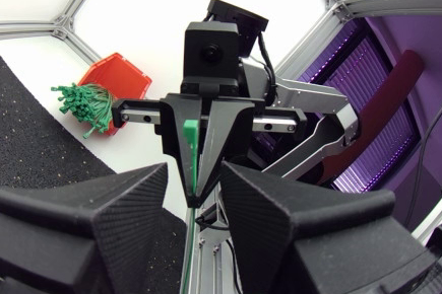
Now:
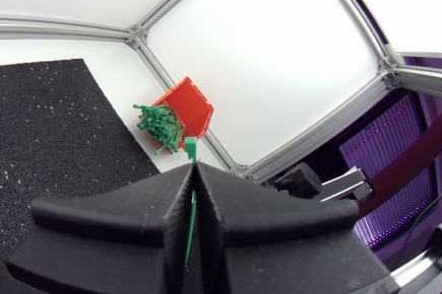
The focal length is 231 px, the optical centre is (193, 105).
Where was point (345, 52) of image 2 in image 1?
out of view
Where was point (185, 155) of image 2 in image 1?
[130, 138]
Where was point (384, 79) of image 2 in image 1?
[335, 13]
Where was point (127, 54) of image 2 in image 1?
[53, 45]
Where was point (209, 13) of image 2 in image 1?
out of view
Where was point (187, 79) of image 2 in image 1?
[116, 55]
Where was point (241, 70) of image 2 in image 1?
[175, 34]
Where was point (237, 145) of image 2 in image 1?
hidden
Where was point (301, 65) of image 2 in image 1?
hidden
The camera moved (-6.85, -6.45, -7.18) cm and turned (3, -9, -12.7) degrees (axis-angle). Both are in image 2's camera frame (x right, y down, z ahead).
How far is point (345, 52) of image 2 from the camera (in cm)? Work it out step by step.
Same point in image 1: out of view, so can't triangulate
Depth ≈ 69.9 cm
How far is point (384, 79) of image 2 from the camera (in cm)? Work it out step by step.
Same point in image 1: (335, 13)
Lens distortion: too large to triangulate
Depth ≈ 63.8 cm
